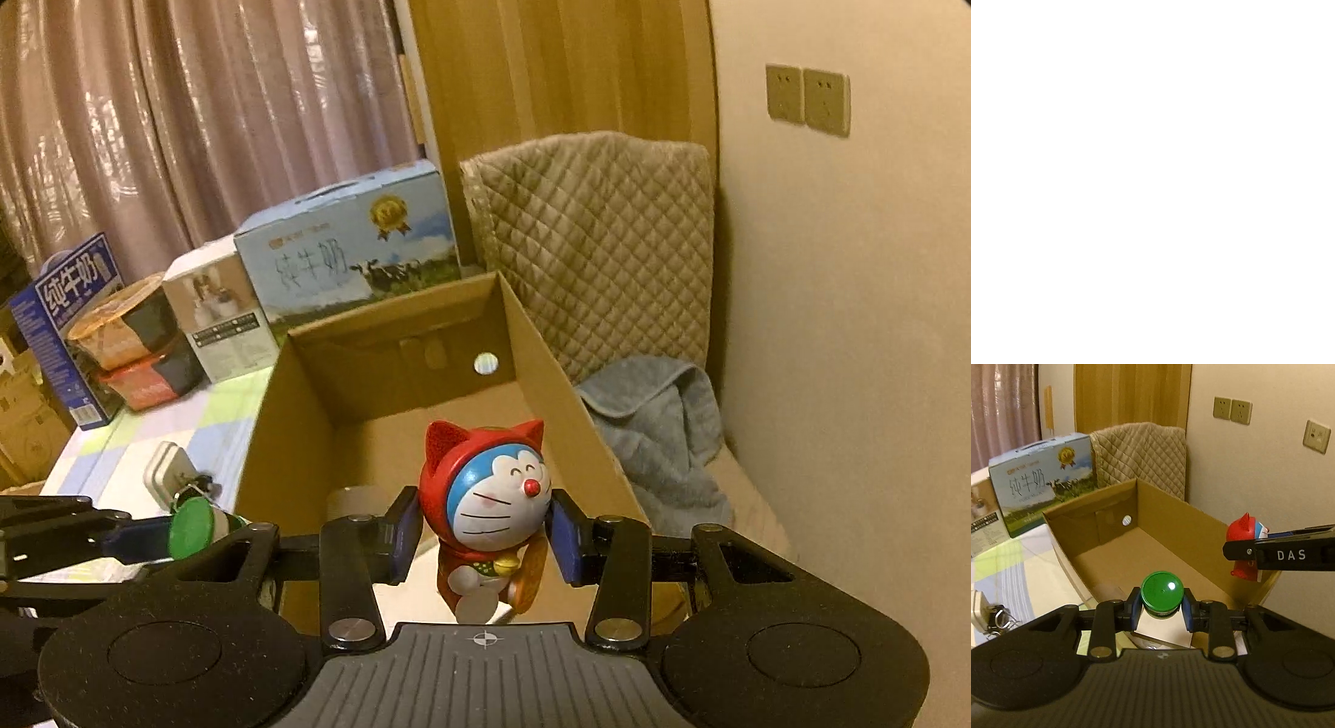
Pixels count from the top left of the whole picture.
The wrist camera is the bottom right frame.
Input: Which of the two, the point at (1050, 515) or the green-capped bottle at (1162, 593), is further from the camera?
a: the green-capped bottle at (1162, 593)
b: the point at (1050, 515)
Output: b
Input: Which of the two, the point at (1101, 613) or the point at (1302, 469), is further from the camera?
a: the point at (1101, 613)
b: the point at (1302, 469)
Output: b
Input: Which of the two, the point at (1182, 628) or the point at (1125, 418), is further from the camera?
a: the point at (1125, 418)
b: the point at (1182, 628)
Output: a
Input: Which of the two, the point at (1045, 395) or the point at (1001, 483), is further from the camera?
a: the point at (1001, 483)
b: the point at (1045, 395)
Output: b
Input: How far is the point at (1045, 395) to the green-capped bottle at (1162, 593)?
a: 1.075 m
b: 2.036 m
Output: a
